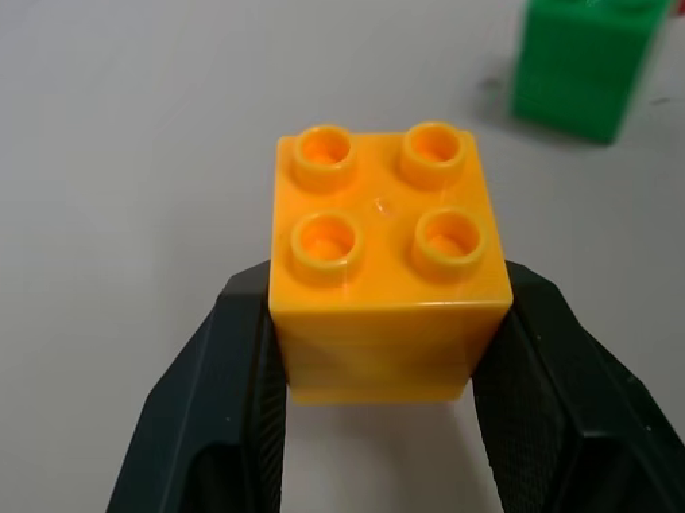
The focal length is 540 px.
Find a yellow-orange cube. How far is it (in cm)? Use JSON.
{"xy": [389, 292], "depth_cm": 7.2}
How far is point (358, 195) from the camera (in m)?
0.08
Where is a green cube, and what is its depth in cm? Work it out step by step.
Pixel: (599, 10)
Endpoints: (529, 0), (647, 55)
Span in the image = √((647 − 529)² + (55 − 0)²) = 130 px
Physical span ≈ 3.1 cm
Distance from the camera = focal length × physical span / span in the image = 540 × 3.1 / 130 = 12.9 cm
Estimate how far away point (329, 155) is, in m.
0.09
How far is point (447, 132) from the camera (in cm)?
8.4
